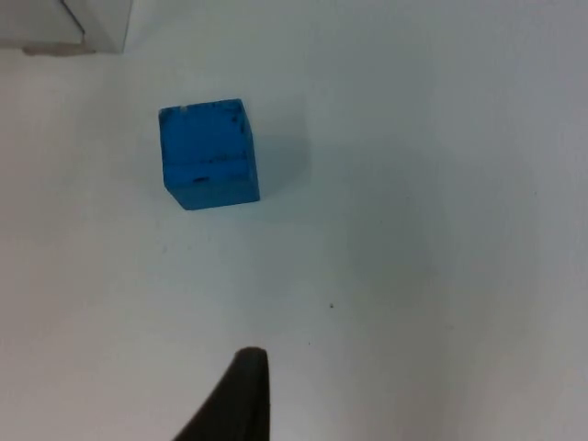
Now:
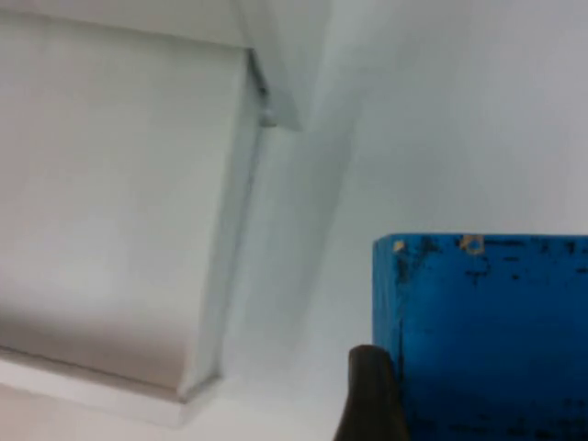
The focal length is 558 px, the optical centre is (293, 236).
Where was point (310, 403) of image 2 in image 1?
[143, 286]
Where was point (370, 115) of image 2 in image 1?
[179, 36]
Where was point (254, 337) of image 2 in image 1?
[90, 237]
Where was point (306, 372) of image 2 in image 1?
[138, 260]
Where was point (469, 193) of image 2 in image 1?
[269, 91]
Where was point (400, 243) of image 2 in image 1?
moved
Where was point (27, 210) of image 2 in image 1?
out of view
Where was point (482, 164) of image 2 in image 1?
[278, 66]
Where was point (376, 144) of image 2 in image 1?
[186, 60]
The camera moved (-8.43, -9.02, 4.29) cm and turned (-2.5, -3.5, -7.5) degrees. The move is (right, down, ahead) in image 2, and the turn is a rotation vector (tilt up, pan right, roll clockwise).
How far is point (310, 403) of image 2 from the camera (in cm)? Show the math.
In image 1: (143, 286)
Lens distortion: small
Without the rotation = (143, 286) rotated by (2.5, 3.5, 7.5) degrees = (176, 244)
Shift in y = 244 - 403 = -159 px
Pixels from centre = 244 - 236 = 8 px
Depth = (focal length × move down - pixels from centre × move ahead) / shift = (558 × (-9.02) - 8 × 4.29) / (-159) = (-5033.16 - 34.32) / (-159) = -5067.48 / (-159) = 31.9 cm
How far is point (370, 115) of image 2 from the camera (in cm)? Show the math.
In image 1: (179, 36)
Lens distortion: small
Without the rotation = (179, 36) rotated by (2.5, 3.5, 7.5) degrees = (241, -1)
Shift in x = 241 - 370 = -129 px
Pixels from centre = 241 - 293 = -52 px
Depth = (focal length × move right - pixels from centre × move ahead) / shift = (558 × (-8.43) - (-52) × 4.29) / (-129) = (-4703.94 - (-223.08)) / (-129) = -4480.86 / (-129) = 34.7 cm
